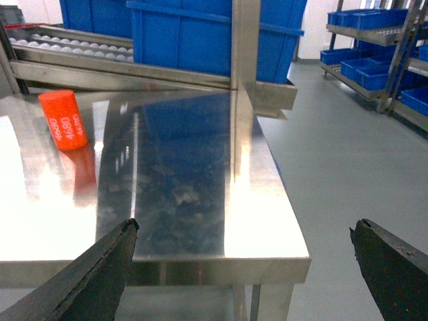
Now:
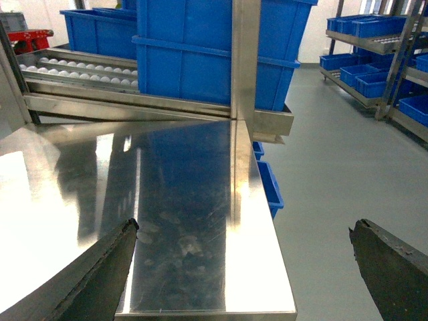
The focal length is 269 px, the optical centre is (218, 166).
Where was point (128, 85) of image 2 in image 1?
[123, 60]
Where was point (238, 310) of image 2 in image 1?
[240, 256]
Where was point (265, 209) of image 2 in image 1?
[270, 163]
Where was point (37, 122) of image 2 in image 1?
[26, 92]
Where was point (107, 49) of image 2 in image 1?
[102, 27]
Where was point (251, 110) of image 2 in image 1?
[253, 80]
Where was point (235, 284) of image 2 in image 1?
[237, 230]
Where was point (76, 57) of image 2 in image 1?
[70, 35]
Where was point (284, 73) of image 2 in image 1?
[287, 41]
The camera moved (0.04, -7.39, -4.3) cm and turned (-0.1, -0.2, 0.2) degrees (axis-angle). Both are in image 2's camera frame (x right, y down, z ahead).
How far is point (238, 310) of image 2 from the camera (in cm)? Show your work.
Match in image 1: (240, 256)
Lens distortion: small
Corrected for the turn = (240, 256) rotated by (0.1, 0.2, -0.2) degrees = (241, 255)
Disparity in y = 255 - 310 = -55 px
Pixels from centre = 255 - 166 = 89 px
Depth = (focal length × move down - pixels from centre × move ahead) / disparity = (269 × (-7.39) - 89 × (-4.3)) / (-55) = (-1987.91 - (-382.7)) / (-55) = -1605.21 / (-55) = 29.2 cm
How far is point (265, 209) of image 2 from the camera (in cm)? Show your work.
Match in image 1: (270, 163)
Lens distortion: small
Corrected for the turn = (270, 163) rotated by (0.1, 0.2, -0.2) degrees = (271, 162)
Disparity in y = 162 - 209 = -47 px
Pixels from centre = 162 - 166 = -4 px
Depth = (focal length × move down - pixels from centre × move ahead) / disparity = (269 × (-7.39) - (-4) × (-4.3)) / (-47) = (-1987.91 - 17.2) / (-47) = -2005.11 / (-47) = 42.7 cm
